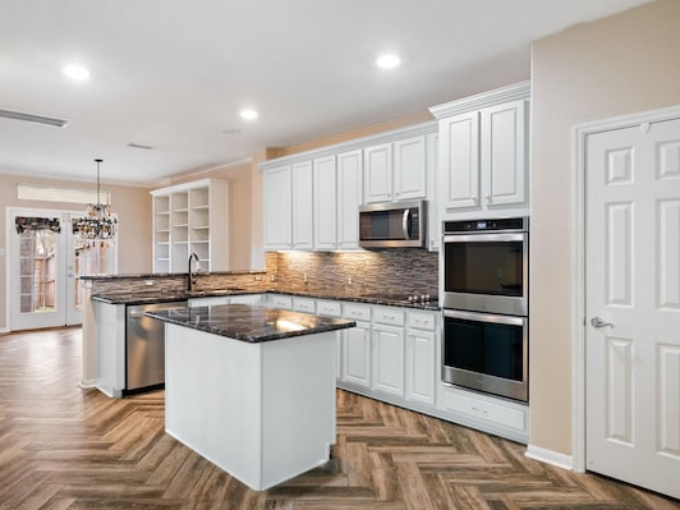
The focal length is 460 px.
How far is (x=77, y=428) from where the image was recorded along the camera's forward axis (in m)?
3.50

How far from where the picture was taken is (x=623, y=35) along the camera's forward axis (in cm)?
268

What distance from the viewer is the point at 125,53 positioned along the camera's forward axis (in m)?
3.12

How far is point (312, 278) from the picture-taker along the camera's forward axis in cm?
561

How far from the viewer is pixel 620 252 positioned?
2.70 meters

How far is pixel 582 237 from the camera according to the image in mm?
2822

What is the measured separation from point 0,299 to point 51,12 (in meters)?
6.69

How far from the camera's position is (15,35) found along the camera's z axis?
2856 mm

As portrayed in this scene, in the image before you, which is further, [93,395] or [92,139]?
[92,139]

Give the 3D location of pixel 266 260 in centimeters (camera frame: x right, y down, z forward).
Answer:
(-94, 6, 588)

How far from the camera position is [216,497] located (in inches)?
99.7

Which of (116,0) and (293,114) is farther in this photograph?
(293,114)

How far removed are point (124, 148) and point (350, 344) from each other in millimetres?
4112

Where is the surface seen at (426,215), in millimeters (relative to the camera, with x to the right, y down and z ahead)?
(754, -349, 4087)

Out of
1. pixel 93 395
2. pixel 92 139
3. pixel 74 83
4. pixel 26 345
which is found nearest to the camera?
pixel 74 83

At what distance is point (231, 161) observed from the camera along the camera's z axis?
7003 mm

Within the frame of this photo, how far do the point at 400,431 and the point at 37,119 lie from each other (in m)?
4.59

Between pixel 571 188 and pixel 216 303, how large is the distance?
3.56 metres

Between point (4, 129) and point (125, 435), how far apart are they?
153 inches

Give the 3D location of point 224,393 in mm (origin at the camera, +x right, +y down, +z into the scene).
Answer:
(-703, 836, 2808)

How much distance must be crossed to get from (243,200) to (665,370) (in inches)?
218

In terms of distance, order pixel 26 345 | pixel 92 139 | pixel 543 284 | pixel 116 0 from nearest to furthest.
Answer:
pixel 116 0 < pixel 543 284 < pixel 92 139 < pixel 26 345

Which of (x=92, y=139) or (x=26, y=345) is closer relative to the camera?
(x=92, y=139)
